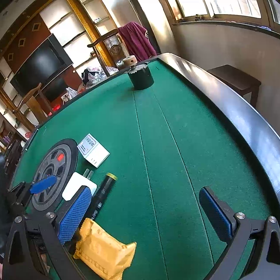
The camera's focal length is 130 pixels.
Please estimate how far the yellow packet located at (x=104, y=250) lies from the black cup located at (x=141, y=77). Measure in cm. Leave out the unit.
Answer:
35.6
How far away from the viewer does the yellow packet located at (x=104, y=250) sit? Measure in cm. Leave out the unit.
Answer:
10.2
How far does the camera sit from the black cup located at (x=141, y=77)? Measure in cm. Leave out the unit.
Answer:
31.8
Where along the depth axis is the surface at (x=143, y=147), counting from the camera? Measure in cm. Leave out the unit.
Answer:
21.0
Looking at this photo, is the surface at (x=97, y=236) farther from the camera than the surface at (x=60, y=87)?
Answer:
Nope
